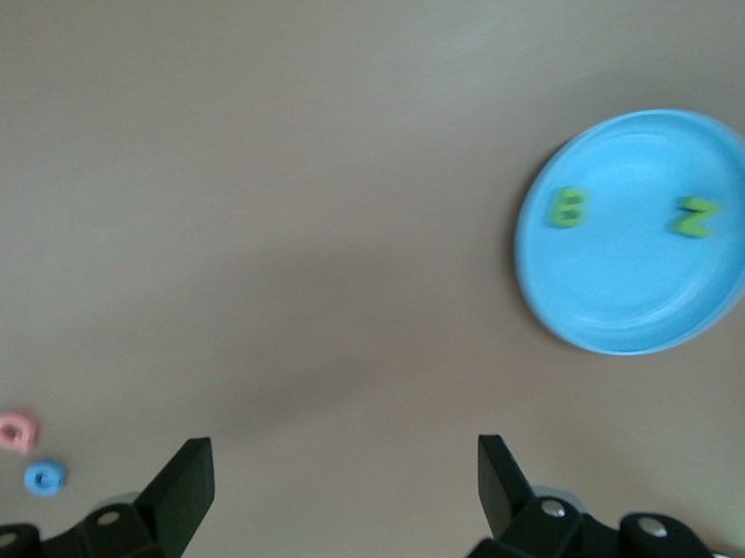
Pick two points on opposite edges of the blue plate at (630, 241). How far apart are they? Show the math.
Physical size ≈ 19.4 cm
Edge pixels: (630, 114), (630, 353)
Apparent size = 353 − 114 = 239 px
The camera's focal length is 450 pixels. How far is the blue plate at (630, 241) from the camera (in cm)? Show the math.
Depth = focal length × physical size / apparent size = 450 × 19.4 / 239 = 36.5 cm
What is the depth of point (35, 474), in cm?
40.9
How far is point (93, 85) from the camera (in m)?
0.340
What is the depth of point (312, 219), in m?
0.370
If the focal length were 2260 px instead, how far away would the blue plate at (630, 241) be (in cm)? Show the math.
Depth = focal length × physical size / apparent size = 2260 × 19.4 / 239 = 183.4 cm
